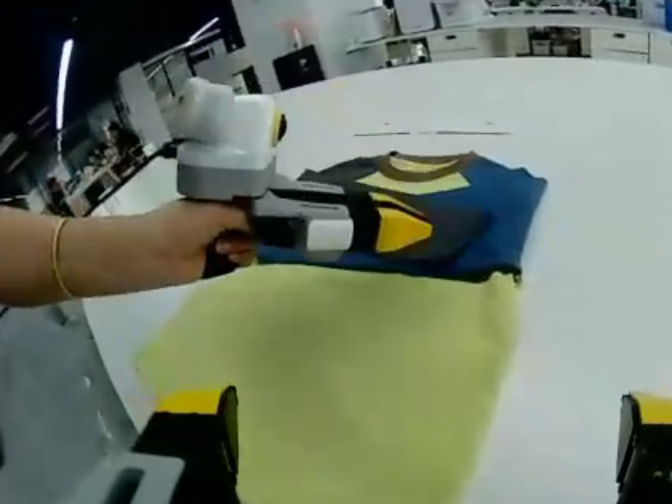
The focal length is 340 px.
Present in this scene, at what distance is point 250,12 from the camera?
2.470 metres

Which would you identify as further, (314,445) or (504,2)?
(504,2)

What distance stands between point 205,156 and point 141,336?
300 millimetres

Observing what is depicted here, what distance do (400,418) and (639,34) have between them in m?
2.373

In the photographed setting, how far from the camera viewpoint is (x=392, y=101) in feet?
2.372

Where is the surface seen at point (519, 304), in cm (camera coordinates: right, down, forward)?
(13.2, 4.1, 21.9)

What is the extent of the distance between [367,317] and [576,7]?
534.0 cm

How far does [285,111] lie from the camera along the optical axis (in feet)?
3.440

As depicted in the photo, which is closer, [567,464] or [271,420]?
[567,464]

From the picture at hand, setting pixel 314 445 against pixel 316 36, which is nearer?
pixel 314 445

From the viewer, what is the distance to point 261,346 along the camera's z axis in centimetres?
28.9

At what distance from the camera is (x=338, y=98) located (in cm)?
92.1

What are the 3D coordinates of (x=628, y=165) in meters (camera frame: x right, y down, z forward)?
(0.336, -0.102, 0.278)

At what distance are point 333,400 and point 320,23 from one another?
9.439 feet

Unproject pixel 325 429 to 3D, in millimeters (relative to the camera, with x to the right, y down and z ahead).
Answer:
(-13, 119, 208)

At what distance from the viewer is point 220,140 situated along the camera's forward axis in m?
0.190

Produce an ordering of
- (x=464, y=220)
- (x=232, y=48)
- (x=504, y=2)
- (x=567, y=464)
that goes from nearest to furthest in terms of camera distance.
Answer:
(x=567, y=464)
(x=464, y=220)
(x=232, y=48)
(x=504, y=2)

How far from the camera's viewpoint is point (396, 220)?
0.236 meters

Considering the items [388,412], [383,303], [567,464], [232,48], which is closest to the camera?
[567,464]

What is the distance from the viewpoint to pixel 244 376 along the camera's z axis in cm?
27.0

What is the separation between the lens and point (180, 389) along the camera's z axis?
0.935 feet

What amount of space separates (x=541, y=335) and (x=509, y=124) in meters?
0.385

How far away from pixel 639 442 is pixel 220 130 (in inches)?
9.31
